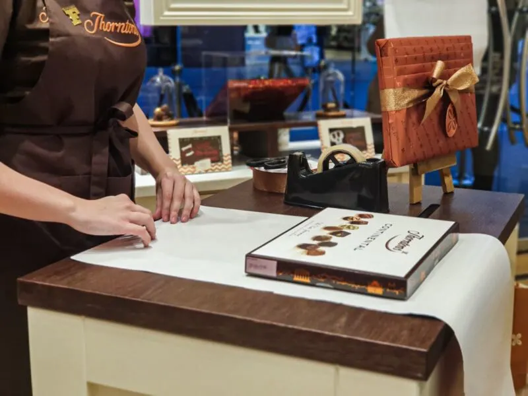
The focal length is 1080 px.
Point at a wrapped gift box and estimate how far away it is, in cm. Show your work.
Position in the image: (416, 92)
Opposite edges: (425, 160), (428, 37)
Apparent span = √((428 - 425)² + (160 - 37)²) = 123 px
Actual span ≈ 25.9 cm
Distance = focal length × actual span / apparent span = 1080 × 25.9 / 123 = 227.4 cm
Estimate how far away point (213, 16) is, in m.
3.327
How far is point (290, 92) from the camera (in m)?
3.562
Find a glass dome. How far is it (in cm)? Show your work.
Position in the image: (161, 99)
Opposite edges: (159, 68), (162, 126)
Apparent span = √((162 - 159)² + (126 - 68)²) = 58 px
Actual span ≈ 18.9 cm
Distance = focal length × actual span / apparent span = 1080 × 18.9 / 58 = 351.9 cm
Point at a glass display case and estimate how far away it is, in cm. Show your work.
Position in the image: (253, 86)
Opposite edges: (202, 88), (310, 83)
Apparent span = √((310 - 202)² + (88 - 83)²) = 108 px
Actual span ≈ 35.9 cm
Distance = focal length × actual span / apparent span = 1080 × 35.9 / 108 = 359.0 cm
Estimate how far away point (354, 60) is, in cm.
429.7
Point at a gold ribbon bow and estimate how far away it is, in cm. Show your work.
Position in the image: (435, 86)
Opposite edges: (381, 105), (478, 77)
Apparent span = √((478 - 381)² + (105 - 77)²) = 101 px
Actual span ≈ 21.1 cm
Distance = focal length × actual span / apparent span = 1080 × 21.1 / 101 = 225.6 cm
